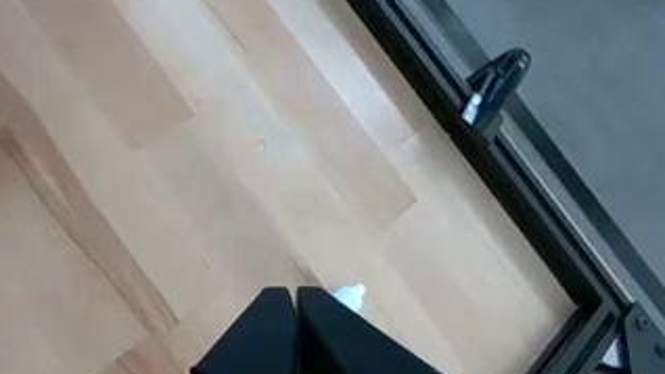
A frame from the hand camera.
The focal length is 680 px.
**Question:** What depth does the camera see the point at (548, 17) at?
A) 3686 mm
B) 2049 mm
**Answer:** B

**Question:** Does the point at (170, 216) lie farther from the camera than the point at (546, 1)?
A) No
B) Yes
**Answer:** A

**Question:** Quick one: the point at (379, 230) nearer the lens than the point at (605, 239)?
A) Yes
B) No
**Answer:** A

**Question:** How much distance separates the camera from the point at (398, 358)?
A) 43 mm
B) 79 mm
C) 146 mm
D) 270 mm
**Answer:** B

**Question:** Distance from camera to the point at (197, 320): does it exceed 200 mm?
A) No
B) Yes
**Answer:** B

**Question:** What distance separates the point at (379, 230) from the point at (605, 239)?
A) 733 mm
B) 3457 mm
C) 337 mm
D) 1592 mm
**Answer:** D

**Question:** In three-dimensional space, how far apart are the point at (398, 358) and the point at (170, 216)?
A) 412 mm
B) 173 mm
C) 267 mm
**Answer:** C

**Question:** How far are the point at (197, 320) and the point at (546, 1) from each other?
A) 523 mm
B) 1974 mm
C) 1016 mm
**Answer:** B

